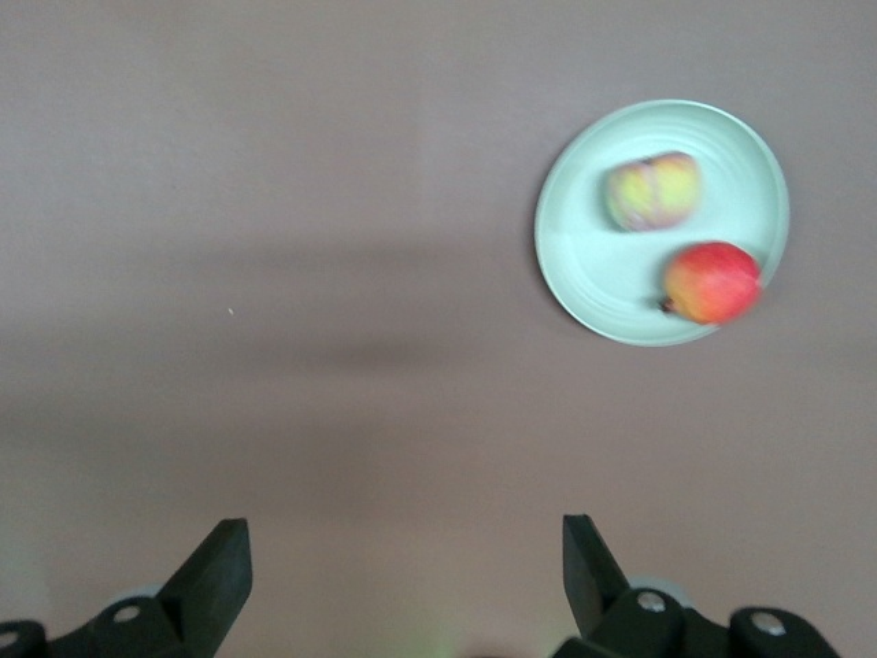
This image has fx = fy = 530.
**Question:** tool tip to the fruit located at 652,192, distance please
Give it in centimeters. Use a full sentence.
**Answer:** Measured from the fingertips, the fruit located at 652,192 is 37.6 centimetres away.

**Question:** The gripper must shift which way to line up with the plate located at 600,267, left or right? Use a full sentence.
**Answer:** Measured against the claw, the plate lies right.

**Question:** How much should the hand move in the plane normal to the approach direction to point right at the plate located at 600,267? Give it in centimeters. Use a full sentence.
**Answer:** To line the gripper up with the plate located at 600,267 in its own frame, it should move 17.2 centimetres right and 8.0 centimetres up.

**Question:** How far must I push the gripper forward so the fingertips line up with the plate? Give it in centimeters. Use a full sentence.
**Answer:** Ignoring sideways offset, the plate is ahead of the fingertips along the approach axis by 37.0 centimetres.

